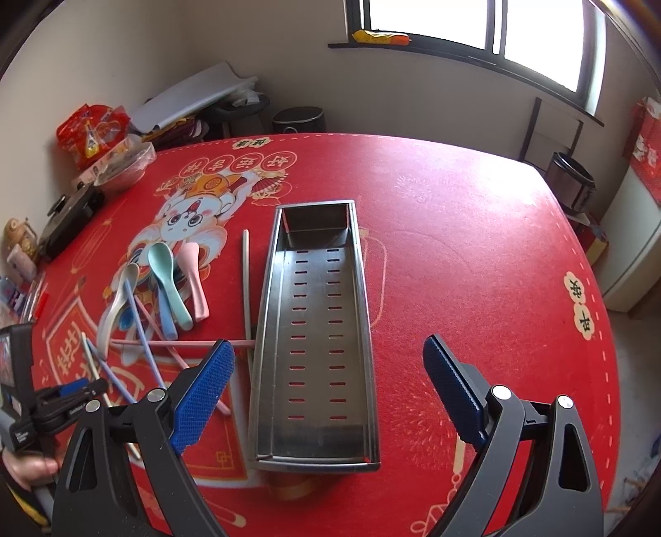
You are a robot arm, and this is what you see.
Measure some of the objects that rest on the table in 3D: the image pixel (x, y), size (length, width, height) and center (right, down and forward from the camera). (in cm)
1. metal slotted tray: [313, 408], [28.1, 9.5, 4.1], [-1.4, 4.2, 23.8] cm
2. blue spoon: [170, 332], [7.0, 1.9, 2.1], [-19.2, 5.3, 25.6] cm
3. pink spoon: [187, 256], [12.6, 3.4, 1.8], [-17.0, 1.6, 28.4] cm

